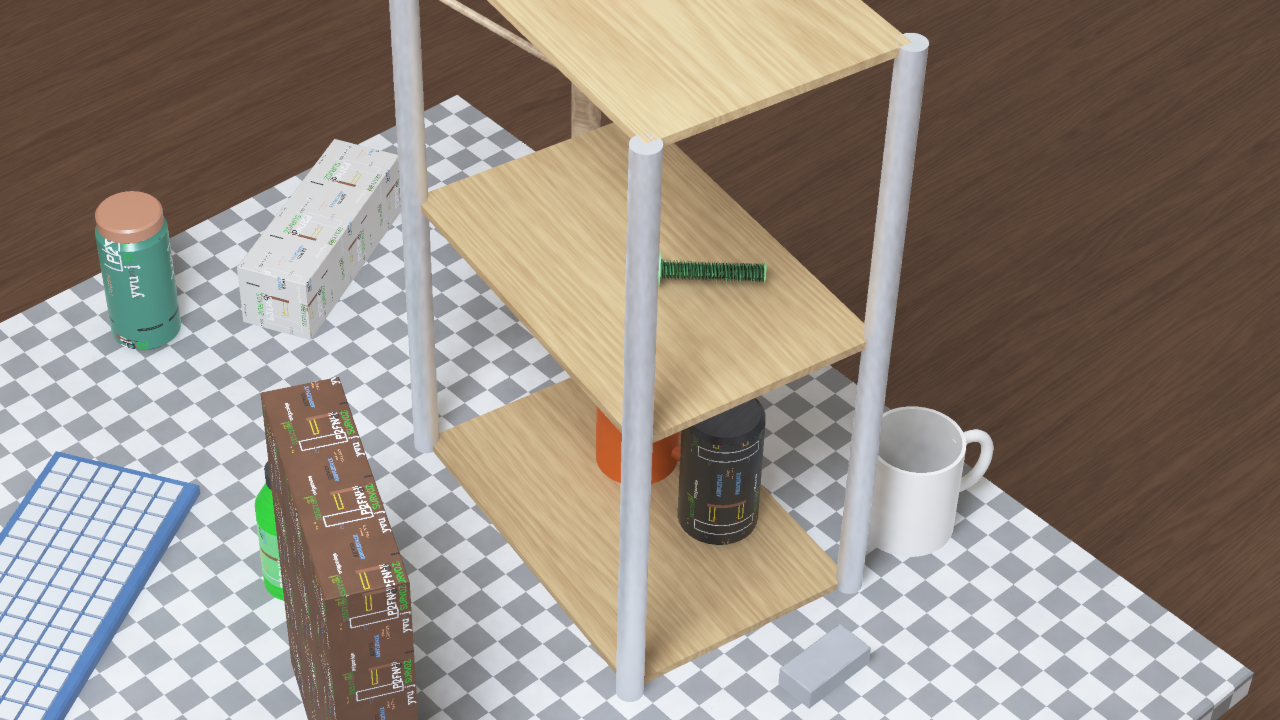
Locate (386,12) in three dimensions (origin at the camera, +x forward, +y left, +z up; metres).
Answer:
(3.636, 0.375, 0.514)

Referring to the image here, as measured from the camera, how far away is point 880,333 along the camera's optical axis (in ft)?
5.847

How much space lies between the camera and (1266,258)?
3265 mm

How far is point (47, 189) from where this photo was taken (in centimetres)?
331.5

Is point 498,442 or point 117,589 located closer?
point 117,589

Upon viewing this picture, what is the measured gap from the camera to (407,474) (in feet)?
6.762

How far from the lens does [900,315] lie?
10.386ft

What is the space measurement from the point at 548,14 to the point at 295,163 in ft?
5.845

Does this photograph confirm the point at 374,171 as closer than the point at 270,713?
No

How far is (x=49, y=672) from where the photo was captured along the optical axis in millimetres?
1874

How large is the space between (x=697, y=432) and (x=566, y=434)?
0.651 ft

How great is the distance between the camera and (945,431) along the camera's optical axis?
1.997 metres

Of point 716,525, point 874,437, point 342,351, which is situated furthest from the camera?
point 342,351

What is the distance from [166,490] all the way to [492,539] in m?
0.271

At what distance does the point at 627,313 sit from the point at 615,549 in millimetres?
414

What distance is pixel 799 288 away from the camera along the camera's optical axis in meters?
1.836

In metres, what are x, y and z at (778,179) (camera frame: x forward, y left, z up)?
(3.366, -0.190, 0.247)
